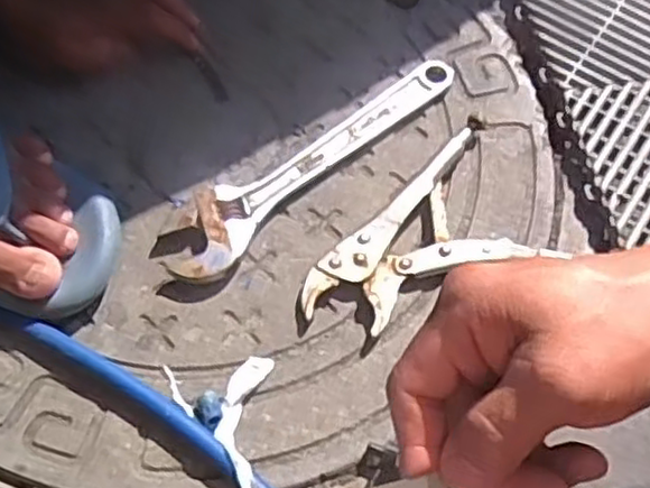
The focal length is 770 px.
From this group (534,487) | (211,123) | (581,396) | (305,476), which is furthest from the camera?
(211,123)

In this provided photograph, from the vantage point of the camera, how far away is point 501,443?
279 millimetres

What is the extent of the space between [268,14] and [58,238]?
299 mm

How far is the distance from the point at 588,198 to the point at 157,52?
0.392m

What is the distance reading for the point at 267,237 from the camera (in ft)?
2.005

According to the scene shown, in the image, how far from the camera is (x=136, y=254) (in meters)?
0.600

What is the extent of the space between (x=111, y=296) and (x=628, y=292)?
408mm

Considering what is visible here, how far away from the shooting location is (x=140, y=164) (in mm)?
643

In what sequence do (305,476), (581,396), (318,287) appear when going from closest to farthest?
(581,396)
(305,476)
(318,287)

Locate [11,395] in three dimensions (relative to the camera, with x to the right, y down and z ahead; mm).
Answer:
(-223, 108, 546)

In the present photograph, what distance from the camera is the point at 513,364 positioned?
0.921ft

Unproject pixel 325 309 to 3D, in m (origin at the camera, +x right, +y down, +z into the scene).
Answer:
(0.000, 0.049, 0.581)

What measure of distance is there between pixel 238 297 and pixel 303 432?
0.377 ft

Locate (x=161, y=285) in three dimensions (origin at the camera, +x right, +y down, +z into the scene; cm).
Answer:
(-12.5, 3.2, 58.9)

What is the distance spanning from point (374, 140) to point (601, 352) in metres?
0.413

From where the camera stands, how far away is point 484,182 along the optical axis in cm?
64.5

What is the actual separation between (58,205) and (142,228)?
66mm

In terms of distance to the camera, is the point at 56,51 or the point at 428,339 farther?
the point at 56,51

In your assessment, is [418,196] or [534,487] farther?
[418,196]

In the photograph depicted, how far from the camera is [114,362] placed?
559 millimetres

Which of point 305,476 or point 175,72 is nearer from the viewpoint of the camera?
point 305,476

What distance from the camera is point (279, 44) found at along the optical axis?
0.713m

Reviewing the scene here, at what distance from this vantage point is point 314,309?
22.80 inches
